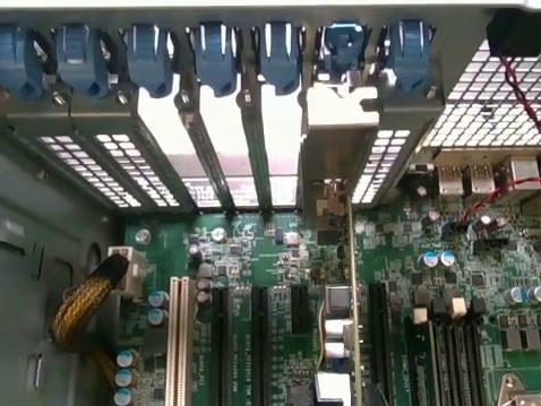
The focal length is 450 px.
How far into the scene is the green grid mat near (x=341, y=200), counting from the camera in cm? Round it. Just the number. Not in frame
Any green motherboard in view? Yes
